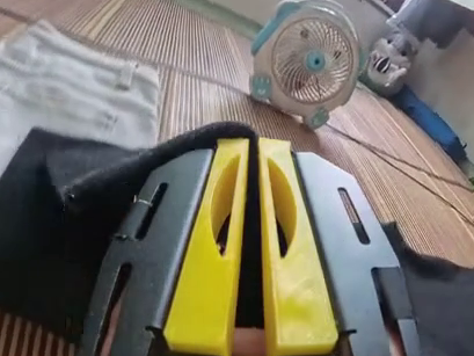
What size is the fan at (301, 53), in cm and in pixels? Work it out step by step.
Real size ≈ 32.2 cm
Endpoints: (260, 31), (355, 82)
Size in pixels = √((355 - 260)² + (82 - 31)²) = 108 px
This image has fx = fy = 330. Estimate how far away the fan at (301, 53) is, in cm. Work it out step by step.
Distance = focal length × real size / size in pixels = 330 × 32.2 / 108 = 98.4 cm
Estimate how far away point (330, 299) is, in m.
0.071
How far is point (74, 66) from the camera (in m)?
0.424
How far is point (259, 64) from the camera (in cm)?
89.5
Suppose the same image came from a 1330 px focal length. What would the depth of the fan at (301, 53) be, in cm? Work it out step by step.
Distance = focal length × real size / size in pixels = 1330 × 32.2 / 108 = 396.5 cm
